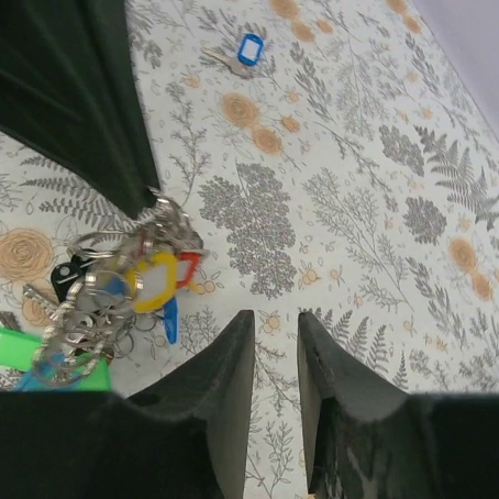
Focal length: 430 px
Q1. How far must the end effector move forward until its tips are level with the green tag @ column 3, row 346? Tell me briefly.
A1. Roughly 5.2cm.

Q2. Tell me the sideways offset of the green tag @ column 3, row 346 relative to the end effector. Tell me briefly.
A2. About 17.2cm left, I think.

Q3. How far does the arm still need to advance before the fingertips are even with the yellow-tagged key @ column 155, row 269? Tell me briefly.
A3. 2.9cm ahead.

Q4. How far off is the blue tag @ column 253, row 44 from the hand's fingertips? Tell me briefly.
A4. Around 40.3cm, I'd say.

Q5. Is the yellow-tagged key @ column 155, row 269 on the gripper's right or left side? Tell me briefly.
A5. Left, judging by the image.

